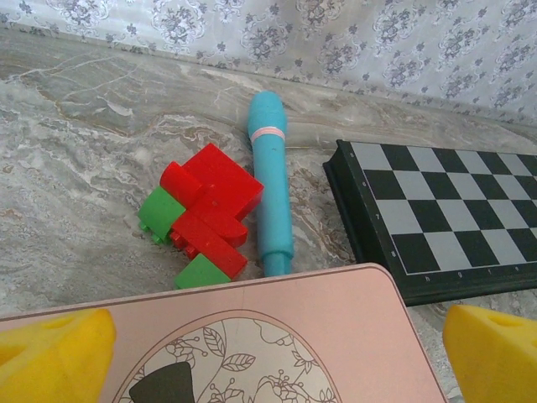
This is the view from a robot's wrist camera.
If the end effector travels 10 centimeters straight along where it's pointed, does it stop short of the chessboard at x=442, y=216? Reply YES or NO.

YES

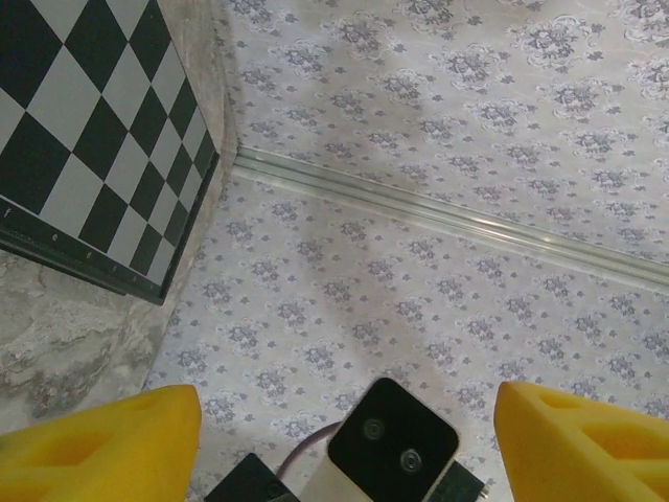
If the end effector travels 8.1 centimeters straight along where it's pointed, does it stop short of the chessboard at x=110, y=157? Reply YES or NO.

YES

